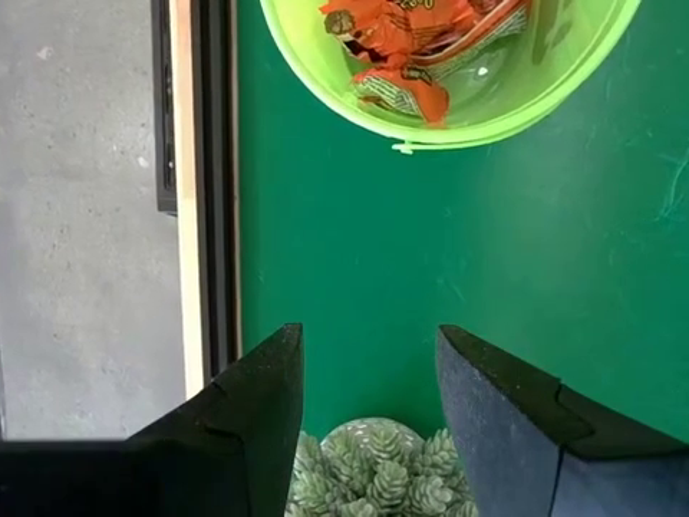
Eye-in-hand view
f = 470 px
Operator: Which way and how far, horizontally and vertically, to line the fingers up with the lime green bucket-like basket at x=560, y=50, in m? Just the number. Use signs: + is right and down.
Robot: [0.096, -0.075]
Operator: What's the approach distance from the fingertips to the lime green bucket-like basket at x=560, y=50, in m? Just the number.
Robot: 0.137
